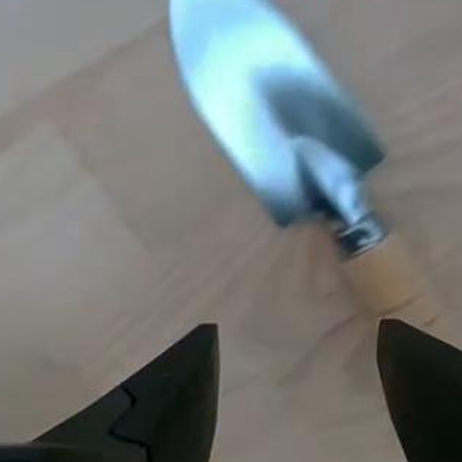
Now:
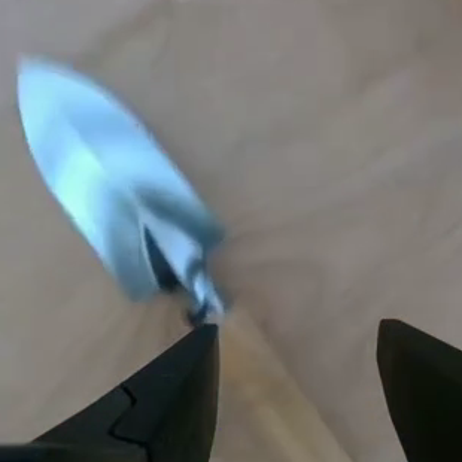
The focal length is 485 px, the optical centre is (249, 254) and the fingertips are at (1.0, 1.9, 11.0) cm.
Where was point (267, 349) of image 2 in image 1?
[421, 276]
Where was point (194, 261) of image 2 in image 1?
[348, 186]
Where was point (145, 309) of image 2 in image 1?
[291, 234]
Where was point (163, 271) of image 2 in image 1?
[314, 197]
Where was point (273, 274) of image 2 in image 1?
[433, 199]
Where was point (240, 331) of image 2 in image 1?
[392, 255]
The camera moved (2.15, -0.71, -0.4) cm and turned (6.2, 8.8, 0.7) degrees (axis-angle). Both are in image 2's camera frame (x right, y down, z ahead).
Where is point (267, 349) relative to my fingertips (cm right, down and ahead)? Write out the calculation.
In image 1: (421, 276)
Lens distortion: small
Without the rotation = (421, 276) rotated by (-6.2, -8.8, -0.7) degrees = (343, 326)
Disparity in x = 343 - 267 = 76 px
Pixels from centre = 343 - 249 = 94 px
Depth = (focal length · move right - pixels from centre · move ahead) / disparity = (485 · 2.15 - 94 · (-0.4)) / 76 = (1042.75 - (-37.6)) / 76 = 1080.35 / 76 = 14.2 cm
Right of the camera = (x - centre x) · depth / focal length = (267 - 249) · 14.2 / 485 = 0.5 cm
Down from the camera = (y - centre y) · depth / focal length = (349 - 254) · 14.2 / 485 = 2.8 cm
Offset = (right, down, depth) - fingertips = (0.5, 2.8, 14.2) - (1.0, 1.9, 11.0) = (-0.5, 0.9, 3.2) cm
Would closing now pinch that exact spot? no
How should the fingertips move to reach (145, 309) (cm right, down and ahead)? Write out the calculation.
In image 1: (291, 234)
Lens distortion: small
Without the rotation = (291, 234) rotated by (-6.2, -8.8, -0.7) degrees = (216, 287)
Disparity in x = 216 - 145 = 71 px
Pixels from centre = 216 - 249 = -33 px
Depth = (focal length · move right - pixels from centre · move ahead) / disparity = (485 · 2.15 - (-33) · (-0.4)) / 71 = (1042.75 - 13.2) / 71 = 1029.55 / 71 = 14.5 cm
Right of the camera = (x - centre x) · depth / focal length = (145 - 249) · 14.5 / 485 = -3.1 cm
Down from the camera = (y - centre y) · depth / focal length = (309 - 254) · 14.5 / 485 = 1.6 cm
Offset = (right, down, depth) - fingertips = (-3.1, 1.6, 14.5) - (1.0, 1.9, 11.0) = (-4.1, -0.3, 3.5) cm
Would closing now pinch that exact spot? no
